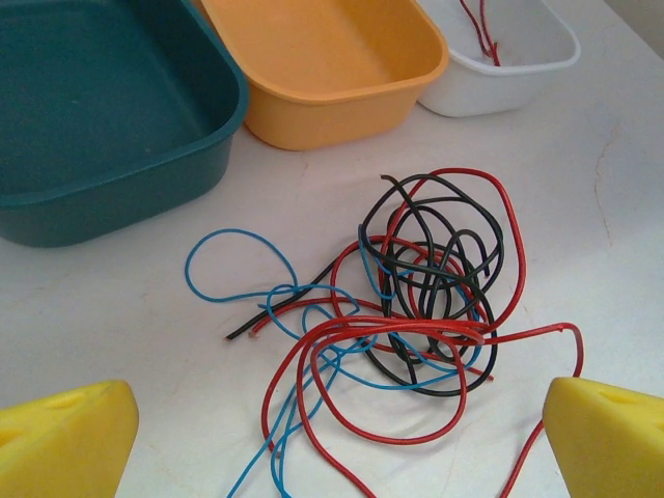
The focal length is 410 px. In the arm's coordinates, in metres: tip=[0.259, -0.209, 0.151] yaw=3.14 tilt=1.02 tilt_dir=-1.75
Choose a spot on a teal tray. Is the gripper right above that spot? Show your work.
Teal tray: pixel (122, 92)
Spot straight below the gripper: (269, 453)
Error right in the image ≈ -0.121 m
Error up in the image ≈ 0.229 m
Image right, in the arm's axes = (cos(yaw), sin(yaw)) = (cos(3.14), sin(3.14)) = (-1.000, 0.002)
Image up, in the arm's axes = (-sin(yaw), cos(yaw)) = (-0.002, -1.000)
Move = error right × image right + error up × image up = -0.121 × (-1.000, 0.002) + 0.229 × (-0.002, -1.000) = (0.121, -0.229) m
Goal = tip + move = (0.259, -0.209) + (0.121, -0.229) = (0.380, -0.438) m
Distance to move = √(0.121² + (-0.229)²) = 0.259 m
Lined up (within 0.02 m)? 0.259 ≥ 0.02, so no
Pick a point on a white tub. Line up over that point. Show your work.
White tub: pixel (537, 46)
Spot straight below the gripper: (269, 453)
Error right in the image ≈ 0.233 m
Error up in the image ≈ 0.359 m
Image right, in the arm's axes = (cos(yaw), sin(yaw)) = (cos(3.14), sin(3.14)) = (-1.000, 0.002)
Image up, in the arm's axes = (-sin(yaw), cos(yaw)) = (-0.002, -1.000)
Move = error right × image right + error up × image up = 0.233 × (-1.000, 0.002) + 0.359 × (-0.002, -1.000) = (-0.234, -0.359) m
Goal = tip + move = (0.259, -0.209) + (-0.234, -0.359) = (0.025, -0.568) m
Distance to move = √((-0.234)² + (-0.359)²) = 0.429 m
Lined up before the move (within 0.02 m)? 0.429 ≥ 0.02, so no
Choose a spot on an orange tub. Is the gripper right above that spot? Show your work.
Orange tub: pixel (337, 70)
Spot straight below the gripper: (269, 453)
Error right in the image ≈ 0.037 m
Error up in the image ≈ 0.301 m
Image right, in the arm's axes = (cos(yaw), sin(yaw)) = (cos(3.14), sin(3.14)) = (-1.000, 0.002)
Image up, in the arm's axes = (-sin(yaw), cos(yaw)) = (-0.002, -1.000)
Move = error right × image right + error up × image up = 0.037 × (-1.000, 0.002) + 0.301 × (-0.002, -1.000) = (-0.038, -0.301) m
Goal = tip + move = (0.259, -0.209) + (-0.038, -0.301) = (0.221, -0.510) m
Distance to move = √((-0.038)² + (-0.301)²) = 0.303 m
Lined up (within 0.02 m)? 0.303 ≥ 0.02, so no
